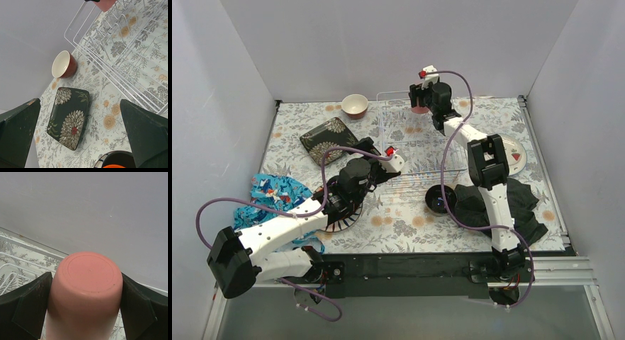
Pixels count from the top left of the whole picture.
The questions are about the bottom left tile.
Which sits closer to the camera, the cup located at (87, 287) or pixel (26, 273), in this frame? the cup located at (87, 287)
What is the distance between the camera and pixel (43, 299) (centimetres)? 11.7cm
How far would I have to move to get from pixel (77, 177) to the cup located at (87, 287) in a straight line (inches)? 6.5in
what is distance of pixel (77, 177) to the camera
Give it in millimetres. 197mm
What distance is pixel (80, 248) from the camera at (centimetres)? 31.6cm
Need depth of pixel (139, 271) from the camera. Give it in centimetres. 29.3cm
